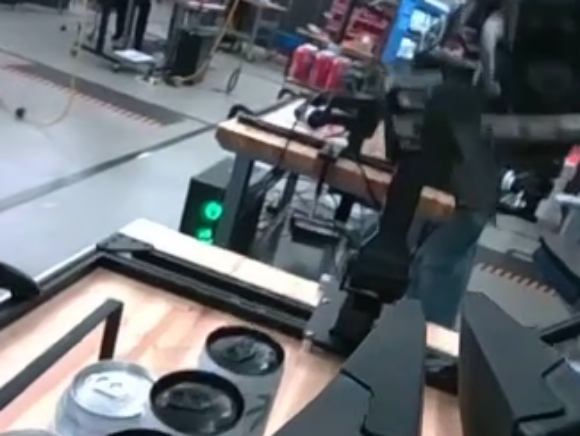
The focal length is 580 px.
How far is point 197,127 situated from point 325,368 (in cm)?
454.3

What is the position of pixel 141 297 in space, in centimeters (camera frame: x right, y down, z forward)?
(-19.4, 10.7, 80.5)

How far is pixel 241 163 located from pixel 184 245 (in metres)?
1.16

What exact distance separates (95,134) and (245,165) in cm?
249.5

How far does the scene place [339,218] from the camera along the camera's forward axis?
117.49 inches

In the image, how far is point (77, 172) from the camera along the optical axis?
3.56 meters

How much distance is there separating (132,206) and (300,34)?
314.5 centimetres

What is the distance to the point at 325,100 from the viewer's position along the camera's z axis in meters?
1.79

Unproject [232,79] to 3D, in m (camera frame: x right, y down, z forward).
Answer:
(-0.559, -1.404, 6.035)

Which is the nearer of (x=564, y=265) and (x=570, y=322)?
(x=570, y=322)

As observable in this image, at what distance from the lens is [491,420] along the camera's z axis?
7.9 cm

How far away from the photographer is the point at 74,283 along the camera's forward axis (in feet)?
2.62

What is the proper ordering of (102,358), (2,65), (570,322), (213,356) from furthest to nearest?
(2,65) > (570,322) > (102,358) > (213,356)

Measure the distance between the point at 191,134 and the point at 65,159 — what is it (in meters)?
1.37

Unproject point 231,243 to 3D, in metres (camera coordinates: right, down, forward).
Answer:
(-0.220, 0.101, 2.302)

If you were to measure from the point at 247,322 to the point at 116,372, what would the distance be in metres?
0.42

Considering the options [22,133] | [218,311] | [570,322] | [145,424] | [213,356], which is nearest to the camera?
[145,424]

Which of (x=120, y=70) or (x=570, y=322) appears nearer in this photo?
(x=570, y=322)

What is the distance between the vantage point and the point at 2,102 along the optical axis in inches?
171.40

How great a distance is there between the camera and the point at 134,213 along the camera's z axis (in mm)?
3231

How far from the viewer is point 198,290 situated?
2.745ft

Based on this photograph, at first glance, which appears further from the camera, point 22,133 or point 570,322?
point 22,133

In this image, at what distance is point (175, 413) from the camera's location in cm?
32.5
